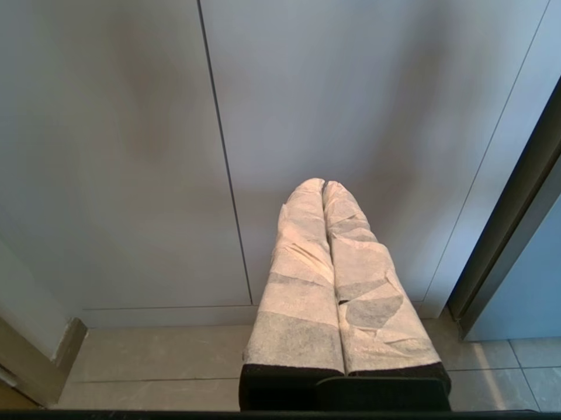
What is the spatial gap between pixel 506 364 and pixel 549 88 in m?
0.753

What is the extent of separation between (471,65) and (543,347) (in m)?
0.879

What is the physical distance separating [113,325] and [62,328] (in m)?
0.128

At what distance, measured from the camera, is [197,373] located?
3.383 feet

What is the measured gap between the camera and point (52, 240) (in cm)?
81.8

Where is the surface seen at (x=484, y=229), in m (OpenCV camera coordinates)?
(0.471, 0.044, 0.886)

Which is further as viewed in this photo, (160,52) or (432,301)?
(432,301)

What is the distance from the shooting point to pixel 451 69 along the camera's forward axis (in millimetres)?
567

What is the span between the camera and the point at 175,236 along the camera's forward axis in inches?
32.52

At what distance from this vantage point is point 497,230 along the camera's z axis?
83.6 centimetres

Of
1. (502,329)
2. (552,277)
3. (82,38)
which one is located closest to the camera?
(82,38)

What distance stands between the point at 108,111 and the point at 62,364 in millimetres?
755

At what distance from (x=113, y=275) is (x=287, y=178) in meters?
0.504

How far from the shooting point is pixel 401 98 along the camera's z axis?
0.602 meters

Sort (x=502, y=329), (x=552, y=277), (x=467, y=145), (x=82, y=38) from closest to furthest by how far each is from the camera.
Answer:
(x=82, y=38) → (x=467, y=145) → (x=552, y=277) → (x=502, y=329)

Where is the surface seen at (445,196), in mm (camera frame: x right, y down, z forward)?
(324, -27, 759)

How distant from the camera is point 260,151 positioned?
671mm

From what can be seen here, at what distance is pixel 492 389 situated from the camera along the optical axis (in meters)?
0.968

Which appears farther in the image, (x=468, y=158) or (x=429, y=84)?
(x=468, y=158)

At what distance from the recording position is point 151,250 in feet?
2.810

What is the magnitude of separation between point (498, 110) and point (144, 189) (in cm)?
63.1

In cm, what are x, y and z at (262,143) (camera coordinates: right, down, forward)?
(-3.3, -11.4, 65.8)

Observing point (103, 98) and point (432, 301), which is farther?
point (432, 301)
